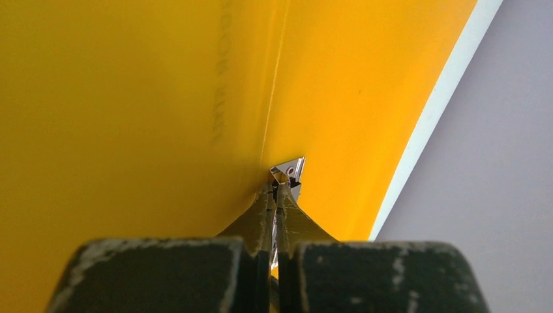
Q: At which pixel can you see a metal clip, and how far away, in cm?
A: (291, 169), 15.9 centimetres
